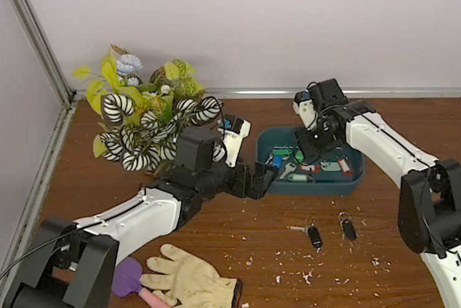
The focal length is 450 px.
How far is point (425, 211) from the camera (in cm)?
65.7
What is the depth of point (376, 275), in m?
0.92
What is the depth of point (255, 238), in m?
0.97
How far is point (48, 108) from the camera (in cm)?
122.7
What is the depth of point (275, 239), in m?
0.97
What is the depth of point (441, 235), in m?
0.67
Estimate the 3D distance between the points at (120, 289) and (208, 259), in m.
0.18
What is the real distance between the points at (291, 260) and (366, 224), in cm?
18.7
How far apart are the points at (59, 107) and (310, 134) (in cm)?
73.6
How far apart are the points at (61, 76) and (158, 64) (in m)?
0.39
